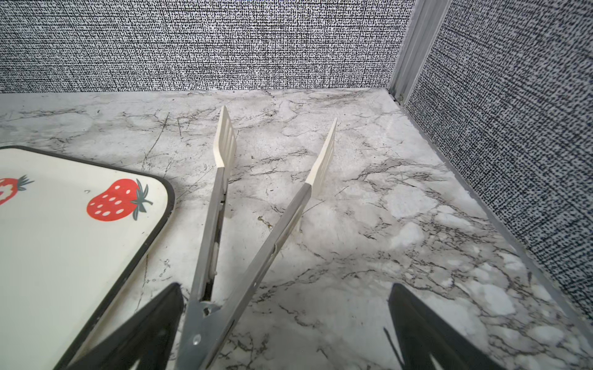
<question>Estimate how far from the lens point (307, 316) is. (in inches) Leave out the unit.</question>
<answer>6.1</answer>
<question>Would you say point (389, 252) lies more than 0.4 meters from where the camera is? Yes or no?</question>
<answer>no</answer>
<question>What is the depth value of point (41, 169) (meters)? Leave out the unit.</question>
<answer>0.239</answer>
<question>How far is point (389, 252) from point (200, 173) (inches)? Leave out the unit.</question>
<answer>8.6</answer>
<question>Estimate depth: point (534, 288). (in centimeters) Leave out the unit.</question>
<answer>17.1</answer>
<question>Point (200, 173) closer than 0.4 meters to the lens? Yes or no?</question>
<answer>yes</answer>
